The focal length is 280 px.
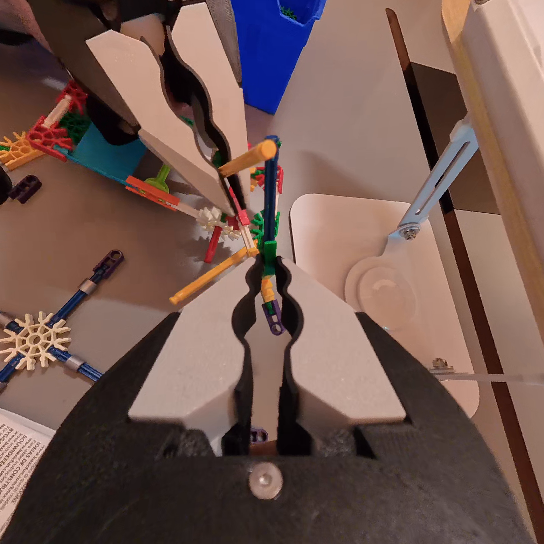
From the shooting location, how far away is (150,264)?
0.228 metres

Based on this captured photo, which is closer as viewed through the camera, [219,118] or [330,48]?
[219,118]

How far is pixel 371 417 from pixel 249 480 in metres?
0.030

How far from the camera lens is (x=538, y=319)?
0.365 feet

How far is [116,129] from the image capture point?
0.171 m

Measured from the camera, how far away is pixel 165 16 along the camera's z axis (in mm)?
157

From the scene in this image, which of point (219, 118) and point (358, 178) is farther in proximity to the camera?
point (358, 178)

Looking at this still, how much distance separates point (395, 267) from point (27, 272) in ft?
1.020

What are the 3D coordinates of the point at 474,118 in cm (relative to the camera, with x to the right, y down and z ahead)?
(10.3, -7.7, 14.9)

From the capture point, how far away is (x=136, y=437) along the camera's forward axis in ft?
0.188

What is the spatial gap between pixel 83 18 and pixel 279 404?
0.248m

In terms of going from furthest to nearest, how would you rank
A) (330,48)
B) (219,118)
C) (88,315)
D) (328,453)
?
(330,48) → (88,315) → (219,118) → (328,453)

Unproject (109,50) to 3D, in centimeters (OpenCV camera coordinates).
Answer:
(-7.7, -10.3, 13.8)

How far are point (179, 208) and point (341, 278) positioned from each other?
0.156m

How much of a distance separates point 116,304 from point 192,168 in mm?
122

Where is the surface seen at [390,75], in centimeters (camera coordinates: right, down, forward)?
(16.8, -27.5, 41.5)

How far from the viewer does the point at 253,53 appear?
26.7 cm

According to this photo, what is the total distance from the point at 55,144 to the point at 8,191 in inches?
2.03

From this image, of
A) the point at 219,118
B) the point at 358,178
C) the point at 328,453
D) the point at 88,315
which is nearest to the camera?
the point at 328,453

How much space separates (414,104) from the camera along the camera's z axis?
41.6 cm

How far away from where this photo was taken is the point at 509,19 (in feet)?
0.411

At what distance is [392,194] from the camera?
1.085 feet
